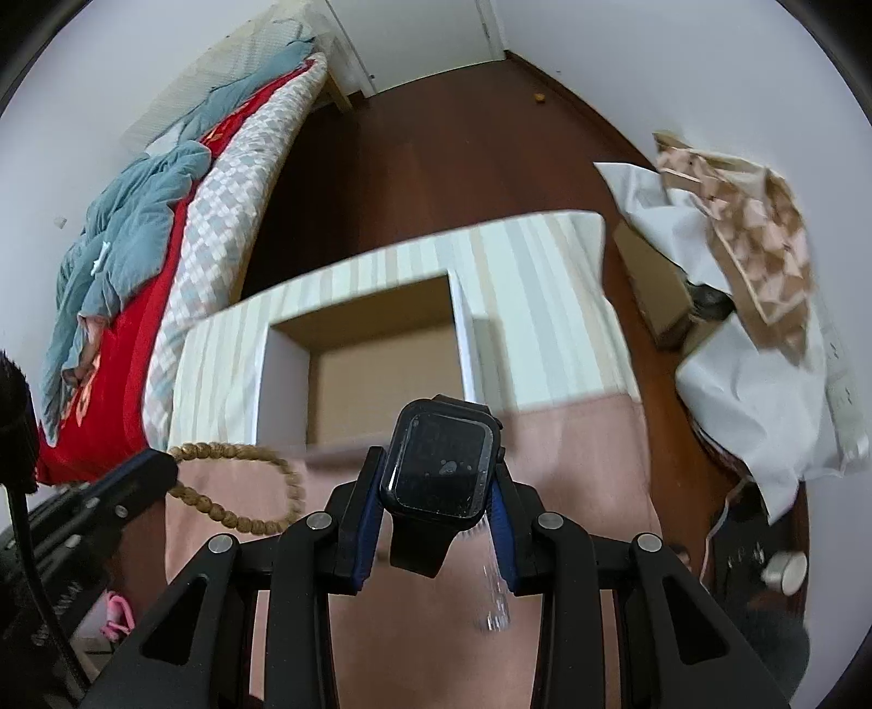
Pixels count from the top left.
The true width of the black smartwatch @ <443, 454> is 3 centimeters.
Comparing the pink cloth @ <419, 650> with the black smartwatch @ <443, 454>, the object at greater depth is the pink cloth.
